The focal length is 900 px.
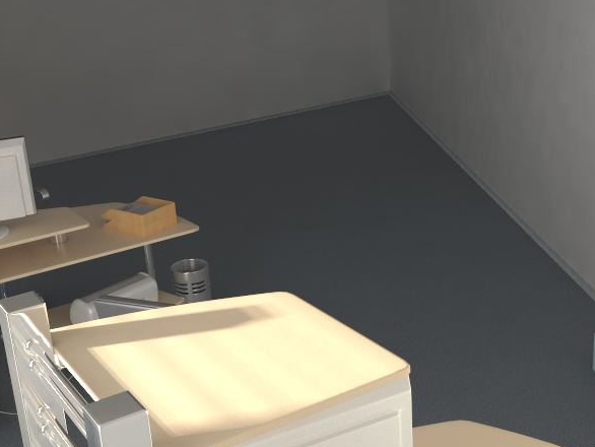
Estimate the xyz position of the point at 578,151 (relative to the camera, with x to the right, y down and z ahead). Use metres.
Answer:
(1.61, -0.41, 5.19)

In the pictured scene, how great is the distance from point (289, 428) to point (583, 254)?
3.92m

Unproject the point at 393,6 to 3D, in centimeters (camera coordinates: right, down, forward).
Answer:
(107, -242, 1004)

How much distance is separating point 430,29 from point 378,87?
2189mm

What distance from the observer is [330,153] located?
8353 millimetres

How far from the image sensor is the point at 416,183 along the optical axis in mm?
7335

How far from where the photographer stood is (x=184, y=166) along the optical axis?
326 inches

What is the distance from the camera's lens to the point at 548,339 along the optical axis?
185 inches

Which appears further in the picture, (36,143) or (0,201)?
(36,143)

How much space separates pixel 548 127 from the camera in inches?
221

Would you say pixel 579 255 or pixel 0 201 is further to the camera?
pixel 579 255

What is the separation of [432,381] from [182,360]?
2.94 meters

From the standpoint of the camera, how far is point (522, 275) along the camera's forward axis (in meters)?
5.47

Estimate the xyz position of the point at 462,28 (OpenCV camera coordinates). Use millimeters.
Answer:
(1342, -1583, 7345)

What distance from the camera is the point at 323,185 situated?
7451mm

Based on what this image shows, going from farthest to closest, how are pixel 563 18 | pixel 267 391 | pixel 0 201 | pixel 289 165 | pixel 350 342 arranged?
pixel 289 165
pixel 563 18
pixel 0 201
pixel 350 342
pixel 267 391

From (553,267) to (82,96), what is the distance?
5053 mm

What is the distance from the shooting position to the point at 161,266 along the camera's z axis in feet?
19.6

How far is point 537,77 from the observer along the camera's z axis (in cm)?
573

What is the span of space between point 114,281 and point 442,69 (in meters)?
3.85

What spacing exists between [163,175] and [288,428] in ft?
21.2

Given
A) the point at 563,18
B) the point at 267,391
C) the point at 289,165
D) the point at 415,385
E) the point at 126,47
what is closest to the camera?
the point at 267,391

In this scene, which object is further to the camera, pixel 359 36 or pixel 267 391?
pixel 359 36
